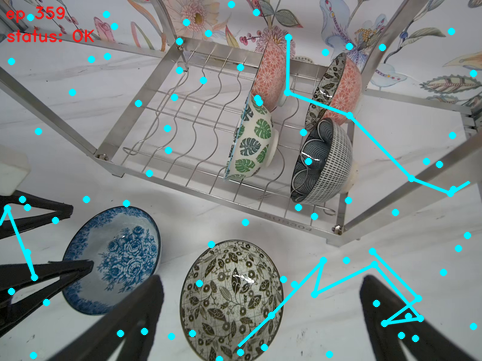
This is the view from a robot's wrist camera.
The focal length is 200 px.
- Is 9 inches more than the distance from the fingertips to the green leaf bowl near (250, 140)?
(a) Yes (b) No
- (a) Yes
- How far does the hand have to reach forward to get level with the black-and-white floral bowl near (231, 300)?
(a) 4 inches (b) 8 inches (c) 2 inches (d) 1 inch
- (a) 4 inches
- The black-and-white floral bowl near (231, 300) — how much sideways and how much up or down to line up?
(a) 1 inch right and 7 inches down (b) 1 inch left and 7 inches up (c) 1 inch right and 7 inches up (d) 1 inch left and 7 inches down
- (d) 1 inch left and 7 inches down
